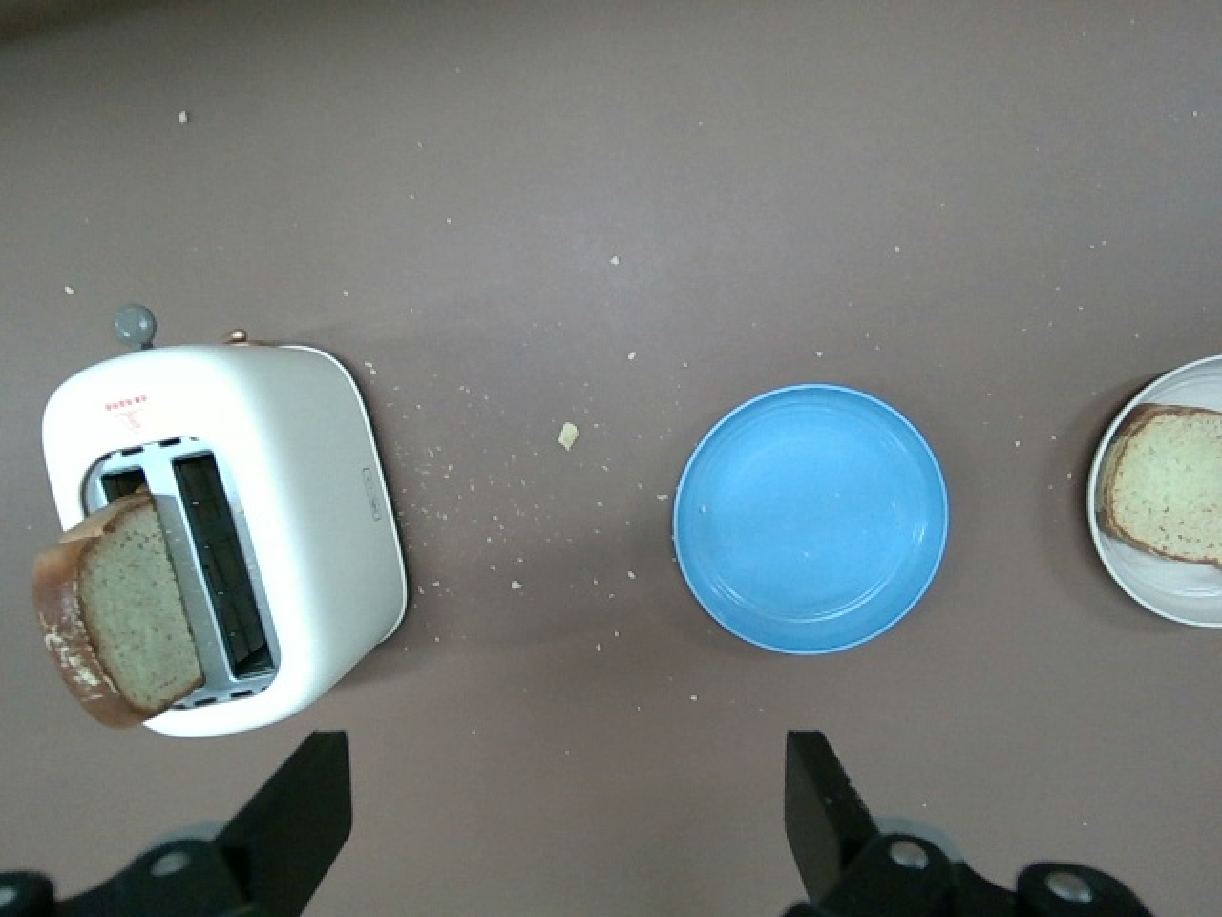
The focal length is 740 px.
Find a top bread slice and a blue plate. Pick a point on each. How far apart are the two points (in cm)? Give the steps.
Top bread slice: at (107, 600), depth ~ 35.5 cm
Blue plate: at (812, 514), depth ~ 55.0 cm
Gap across the image ~ 39.3 cm
Depth gap = 55.0 - 35.5 = 19.5 cm
Total distance = sqrt(gap across the image**2 + depth gap**2) = sqrt(39.3**2 + 19.5**2) = 43.9 cm
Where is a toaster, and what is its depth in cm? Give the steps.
Position in the image: (249, 438)
Opposite edges: (173, 345), (295, 711)
Span in the image = sqrt((295 - 173)**2 + (711 - 345)**2) = 386 px
Real span ~ 21.3 cm
Distance = focal length * real span / span in the image = 740 * 21.3 / 386 = 40.8 cm
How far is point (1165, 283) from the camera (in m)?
0.528
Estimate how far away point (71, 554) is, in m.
0.344
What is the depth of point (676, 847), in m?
0.591
